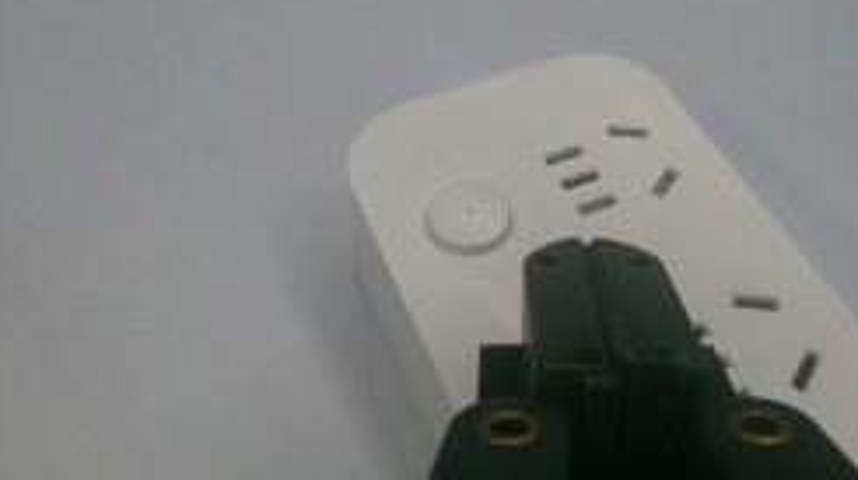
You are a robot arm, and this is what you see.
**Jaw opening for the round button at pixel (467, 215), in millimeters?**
approximately 14 mm

